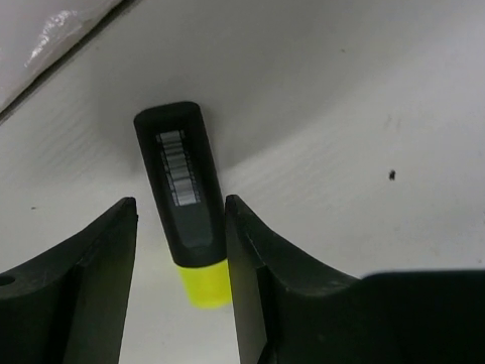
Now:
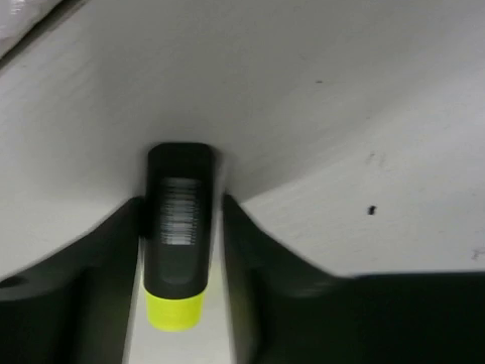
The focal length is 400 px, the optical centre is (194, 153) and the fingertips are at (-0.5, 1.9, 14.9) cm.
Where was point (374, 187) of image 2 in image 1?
[393, 148]
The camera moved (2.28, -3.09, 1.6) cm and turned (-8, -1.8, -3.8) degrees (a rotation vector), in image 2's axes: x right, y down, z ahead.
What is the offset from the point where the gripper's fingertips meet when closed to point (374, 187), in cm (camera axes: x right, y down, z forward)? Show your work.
In image 1: (393, 148)
Lens distortion: small
With the camera's turn undone = (393, 148) rotated by (8, 1.8, 3.8) degrees = (413, 105)
Parallax in y = 105 - 187 = -82 px
Pixels from centre = 105 - 153 = -48 px
Depth = (focal length * move down - pixels from centre * move ahead) / parallax = (400 * (-3.09) - (-48) * 1.6) / (-82) = (-1236 - (-76.8)) / (-82) = -1159.2 / (-82) = 14.1 cm
Right of the camera = (x - centre x) * depth / focal length = (374 - 194) * 14.1 / 400 = 6.3 cm
Down from the camera = (y - centre y) * depth / focal length = (187 - 153) * 14.1 / 400 = 1.2 cm
Offset = (right, down, depth) - fingertips = (6.3, 1.2, 14.1) - (-0.5, 1.9, 14.9) = (6.8, -0.7, -0.8) cm
Between the fingers? no
